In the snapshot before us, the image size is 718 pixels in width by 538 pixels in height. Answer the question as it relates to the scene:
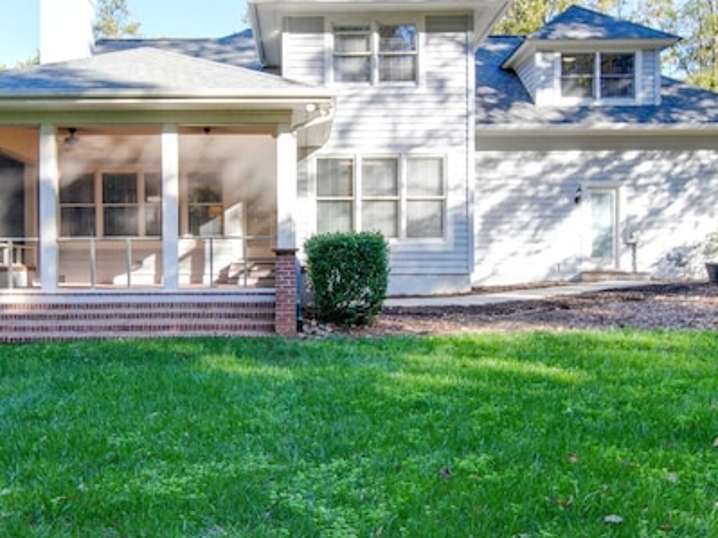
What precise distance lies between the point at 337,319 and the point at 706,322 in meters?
4.72

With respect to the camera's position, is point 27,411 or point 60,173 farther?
point 60,173

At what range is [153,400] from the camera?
5380 mm

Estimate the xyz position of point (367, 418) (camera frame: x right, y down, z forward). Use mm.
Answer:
(54, 1057, 4921)

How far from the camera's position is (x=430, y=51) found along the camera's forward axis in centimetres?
1411

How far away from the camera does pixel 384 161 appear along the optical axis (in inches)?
558

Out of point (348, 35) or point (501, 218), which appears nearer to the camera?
point (348, 35)

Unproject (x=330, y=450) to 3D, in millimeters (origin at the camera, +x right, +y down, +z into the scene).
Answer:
(-182, 1102, 4193)

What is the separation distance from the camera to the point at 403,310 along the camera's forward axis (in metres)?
11.6

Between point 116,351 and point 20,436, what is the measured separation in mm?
3284

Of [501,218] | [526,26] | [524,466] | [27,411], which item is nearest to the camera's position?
[524,466]

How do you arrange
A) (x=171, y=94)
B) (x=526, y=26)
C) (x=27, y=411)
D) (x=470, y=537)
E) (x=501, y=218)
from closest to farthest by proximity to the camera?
(x=470, y=537), (x=27, y=411), (x=171, y=94), (x=501, y=218), (x=526, y=26)

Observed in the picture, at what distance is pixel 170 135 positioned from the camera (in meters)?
9.62

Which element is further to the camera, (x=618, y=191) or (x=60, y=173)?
(x=618, y=191)

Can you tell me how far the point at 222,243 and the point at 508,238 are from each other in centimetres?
696

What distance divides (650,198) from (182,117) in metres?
11.9

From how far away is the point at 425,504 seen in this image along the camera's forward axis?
3.36m

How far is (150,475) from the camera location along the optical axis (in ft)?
12.0

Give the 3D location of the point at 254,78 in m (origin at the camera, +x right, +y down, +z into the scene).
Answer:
(-1.58, -2.85, 10.28)

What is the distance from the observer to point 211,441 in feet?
14.2

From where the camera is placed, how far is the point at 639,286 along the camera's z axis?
14490 mm

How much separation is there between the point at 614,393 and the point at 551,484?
7.17 ft

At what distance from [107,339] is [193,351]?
1.71m
